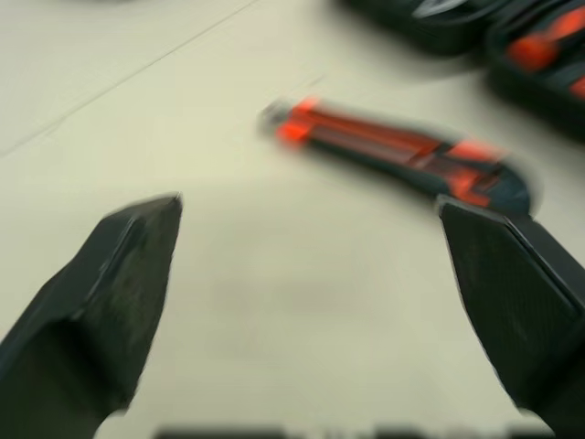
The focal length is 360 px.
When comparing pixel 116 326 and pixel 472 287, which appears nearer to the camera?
pixel 116 326

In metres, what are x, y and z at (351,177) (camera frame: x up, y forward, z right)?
(0.023, 0.202, 0.033)

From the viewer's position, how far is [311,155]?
0.715 ft

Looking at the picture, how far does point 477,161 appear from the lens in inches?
7.03

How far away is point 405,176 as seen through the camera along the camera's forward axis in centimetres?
18.9

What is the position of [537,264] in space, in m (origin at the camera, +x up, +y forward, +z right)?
(-0.008, 0.062, 0.042)

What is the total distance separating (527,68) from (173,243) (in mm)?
221

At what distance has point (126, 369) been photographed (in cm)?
6.6

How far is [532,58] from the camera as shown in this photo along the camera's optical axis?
20.6cm

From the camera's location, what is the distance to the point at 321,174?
0.681 ft

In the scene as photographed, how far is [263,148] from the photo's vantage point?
0.747ft

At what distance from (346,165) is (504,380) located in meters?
0.15

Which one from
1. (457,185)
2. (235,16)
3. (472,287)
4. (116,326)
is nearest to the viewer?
(116,326)

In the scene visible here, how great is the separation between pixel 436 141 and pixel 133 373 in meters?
0.18

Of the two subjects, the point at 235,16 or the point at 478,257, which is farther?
the point at 235,16

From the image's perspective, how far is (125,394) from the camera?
0.220 feet

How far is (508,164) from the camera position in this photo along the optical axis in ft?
0.57

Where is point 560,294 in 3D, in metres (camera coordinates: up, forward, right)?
(-0.012, 0.057, 0.043)

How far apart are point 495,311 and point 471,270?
1.2 cm

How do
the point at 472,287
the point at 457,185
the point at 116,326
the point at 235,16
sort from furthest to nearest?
the point at 235,16 > the point at 457,185 > the point at 472,287 > the point at 116,326

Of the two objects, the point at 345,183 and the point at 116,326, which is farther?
the point at 345,183

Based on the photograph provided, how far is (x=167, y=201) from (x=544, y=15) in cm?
25.8
